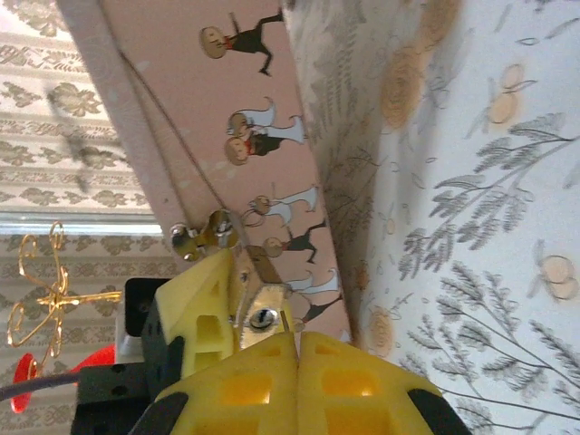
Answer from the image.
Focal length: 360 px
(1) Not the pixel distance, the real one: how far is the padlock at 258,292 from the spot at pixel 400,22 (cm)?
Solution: about 17.0 centimetres
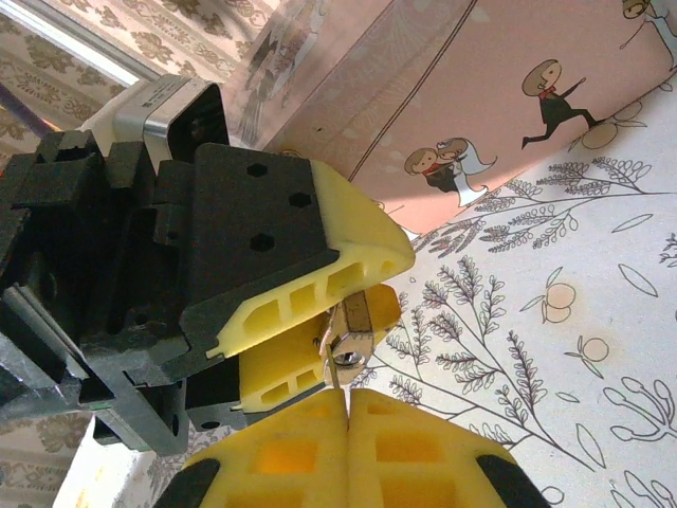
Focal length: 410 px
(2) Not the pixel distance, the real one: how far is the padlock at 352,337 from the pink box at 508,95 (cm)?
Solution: about 9.5 centimetres
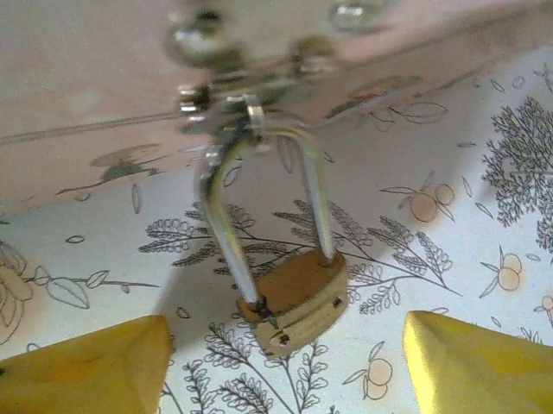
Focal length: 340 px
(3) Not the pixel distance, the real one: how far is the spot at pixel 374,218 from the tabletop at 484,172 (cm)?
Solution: about 5.5 centimetres
